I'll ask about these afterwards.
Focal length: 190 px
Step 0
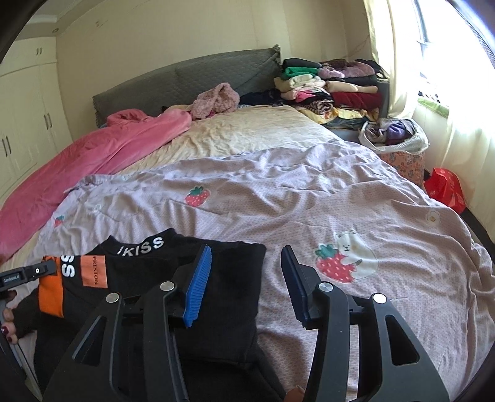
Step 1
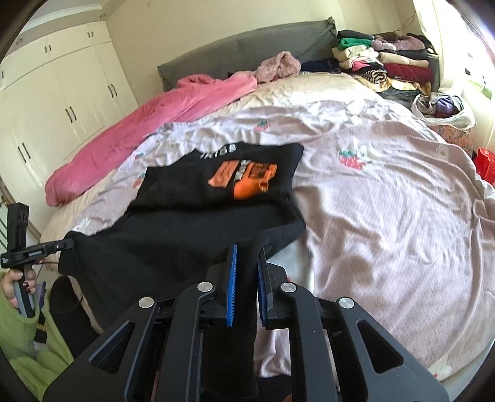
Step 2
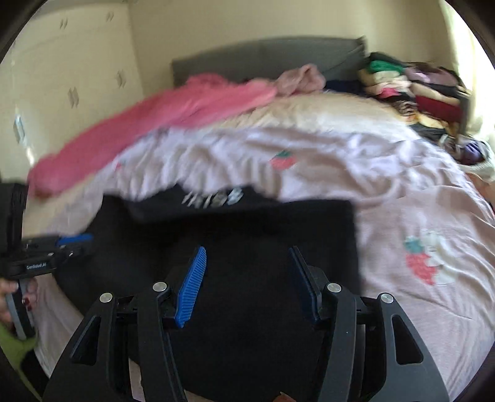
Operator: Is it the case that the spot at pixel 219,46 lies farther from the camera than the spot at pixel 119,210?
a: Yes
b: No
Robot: a
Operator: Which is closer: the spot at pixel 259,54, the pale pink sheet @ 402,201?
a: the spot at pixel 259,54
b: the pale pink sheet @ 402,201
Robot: b
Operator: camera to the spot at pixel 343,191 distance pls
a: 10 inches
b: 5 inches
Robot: a
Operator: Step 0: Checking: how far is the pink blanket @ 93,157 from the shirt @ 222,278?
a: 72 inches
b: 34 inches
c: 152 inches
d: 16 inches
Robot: b
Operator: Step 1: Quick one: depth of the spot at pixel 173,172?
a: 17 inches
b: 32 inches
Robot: a
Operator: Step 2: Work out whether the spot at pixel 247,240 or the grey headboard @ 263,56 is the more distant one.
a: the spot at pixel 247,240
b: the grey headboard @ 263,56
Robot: b
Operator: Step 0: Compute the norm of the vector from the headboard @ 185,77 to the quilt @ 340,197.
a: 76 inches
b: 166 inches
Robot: a
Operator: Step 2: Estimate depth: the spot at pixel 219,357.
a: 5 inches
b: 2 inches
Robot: a
